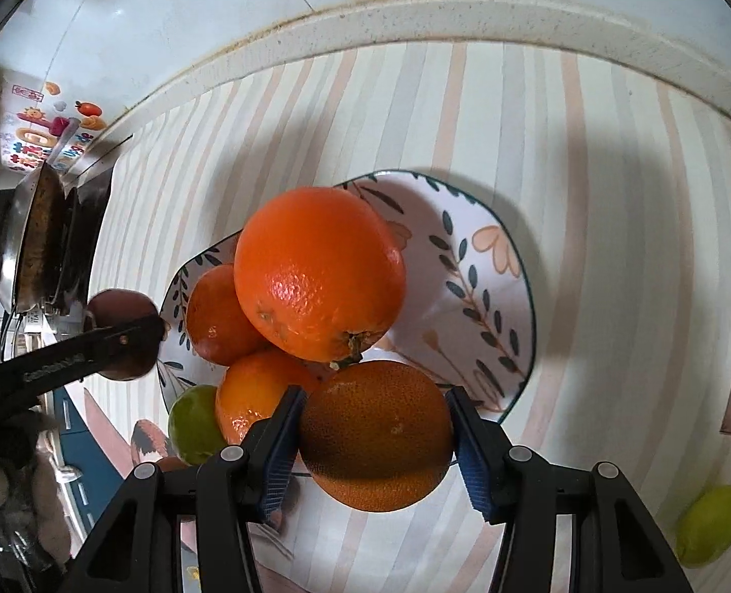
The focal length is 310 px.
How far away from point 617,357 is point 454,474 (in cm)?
11.4

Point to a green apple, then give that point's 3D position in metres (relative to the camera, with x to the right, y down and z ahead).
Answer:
(191, 424), at (-0.106, 0.075, 0.156)

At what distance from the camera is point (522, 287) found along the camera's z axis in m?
0.126

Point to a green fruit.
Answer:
[711,525]

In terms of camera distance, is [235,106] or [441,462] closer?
[441,462]

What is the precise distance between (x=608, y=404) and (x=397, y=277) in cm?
13.6

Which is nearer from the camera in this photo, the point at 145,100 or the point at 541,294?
the point at 541,294

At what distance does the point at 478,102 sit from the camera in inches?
6.72

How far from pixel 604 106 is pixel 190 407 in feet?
1.101

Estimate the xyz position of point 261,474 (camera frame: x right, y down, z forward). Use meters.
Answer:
(-0.027, 0.045, 0.067)

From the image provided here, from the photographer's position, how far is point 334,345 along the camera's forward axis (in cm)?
11.8

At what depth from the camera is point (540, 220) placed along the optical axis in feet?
0.496

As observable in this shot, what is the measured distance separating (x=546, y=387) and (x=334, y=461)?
0.390 ft

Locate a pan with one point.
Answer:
(37, 242)

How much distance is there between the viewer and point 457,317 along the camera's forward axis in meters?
0.155

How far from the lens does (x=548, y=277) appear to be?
147 mm

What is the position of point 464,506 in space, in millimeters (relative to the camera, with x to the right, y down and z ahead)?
(58, 124, 148)

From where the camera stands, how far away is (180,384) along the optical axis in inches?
8.79

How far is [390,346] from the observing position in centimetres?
16.9

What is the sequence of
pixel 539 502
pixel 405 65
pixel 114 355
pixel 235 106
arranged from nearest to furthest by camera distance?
pixel 539 502 < pixel 114 355 < pixel 405 65 < pixel 235 106
